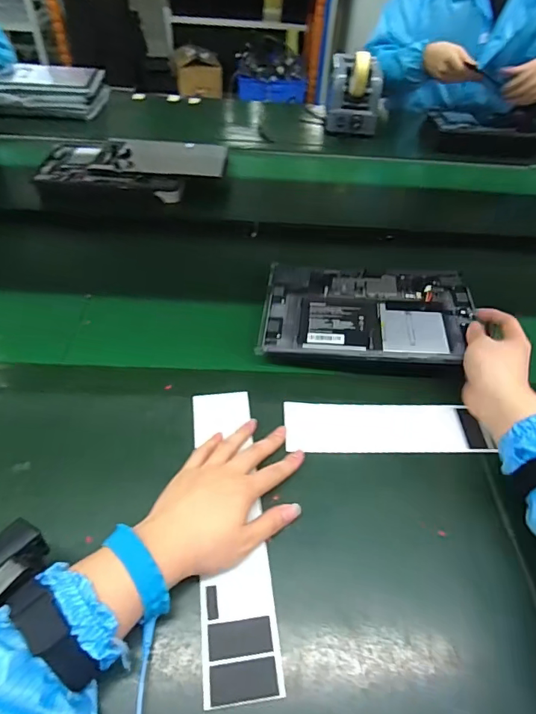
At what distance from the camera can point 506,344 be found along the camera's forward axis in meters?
0.456

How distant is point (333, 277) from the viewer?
59.4cm

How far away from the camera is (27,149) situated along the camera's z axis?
1.054 metres

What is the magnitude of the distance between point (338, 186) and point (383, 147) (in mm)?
362

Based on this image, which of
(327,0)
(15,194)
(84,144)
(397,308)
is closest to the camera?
(397,308)

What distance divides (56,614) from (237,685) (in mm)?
139

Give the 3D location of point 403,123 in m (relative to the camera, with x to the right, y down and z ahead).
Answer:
(0.402, -0.693, 1.289)

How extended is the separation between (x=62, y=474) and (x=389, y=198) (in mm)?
1006

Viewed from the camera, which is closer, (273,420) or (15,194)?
(273,420)

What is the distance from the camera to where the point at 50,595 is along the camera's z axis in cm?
28.9

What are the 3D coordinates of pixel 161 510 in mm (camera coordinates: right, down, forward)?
(-87, 126, 357)

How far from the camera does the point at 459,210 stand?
3.407 feet

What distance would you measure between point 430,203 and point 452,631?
0.974 m

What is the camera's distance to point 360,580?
36.5 cm

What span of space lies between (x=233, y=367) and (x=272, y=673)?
0.289 m

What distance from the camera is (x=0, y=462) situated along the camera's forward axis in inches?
16.53

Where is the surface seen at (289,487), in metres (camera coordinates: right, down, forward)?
(0.021, 0.125, 0.414)

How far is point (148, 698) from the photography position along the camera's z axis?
30.8cm

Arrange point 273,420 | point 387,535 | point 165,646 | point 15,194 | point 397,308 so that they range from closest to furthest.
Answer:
1. point 165,646
2. point 387,535
3. point 273,420
4. point 397,308
5. point 15,194

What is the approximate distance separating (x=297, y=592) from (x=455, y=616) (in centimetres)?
13.0

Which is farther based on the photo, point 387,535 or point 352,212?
point 352,212

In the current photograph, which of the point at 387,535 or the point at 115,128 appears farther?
the point at 115,128

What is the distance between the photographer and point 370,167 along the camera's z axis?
1097mm
